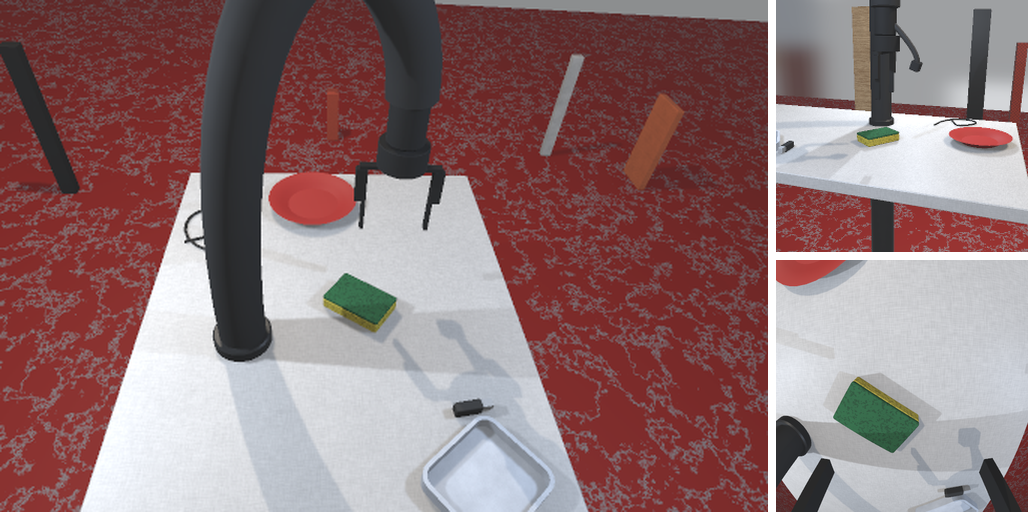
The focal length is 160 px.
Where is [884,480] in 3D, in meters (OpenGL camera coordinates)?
(-0.038, -0.196, -0.299)

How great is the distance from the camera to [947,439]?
254 mm

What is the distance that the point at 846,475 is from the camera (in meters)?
0.303

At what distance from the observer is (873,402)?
207 millimetres

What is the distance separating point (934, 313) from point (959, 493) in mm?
347

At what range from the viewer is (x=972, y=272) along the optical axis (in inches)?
6.53

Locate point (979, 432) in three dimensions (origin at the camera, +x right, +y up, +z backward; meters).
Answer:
(0.132, -0.080, -0.248)

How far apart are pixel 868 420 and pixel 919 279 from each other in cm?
19.9

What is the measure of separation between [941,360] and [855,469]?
266 mm

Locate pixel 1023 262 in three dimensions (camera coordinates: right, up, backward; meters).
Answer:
(0.187, 0.189, -0.147)

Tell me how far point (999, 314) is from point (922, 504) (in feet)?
1.420

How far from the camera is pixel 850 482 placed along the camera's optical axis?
31.1 cm

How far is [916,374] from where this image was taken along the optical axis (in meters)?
0.219

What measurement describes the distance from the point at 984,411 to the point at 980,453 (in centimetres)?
9.2

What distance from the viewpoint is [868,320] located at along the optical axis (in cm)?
19.7

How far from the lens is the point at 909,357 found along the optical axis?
0.212m

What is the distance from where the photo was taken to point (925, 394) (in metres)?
0.228
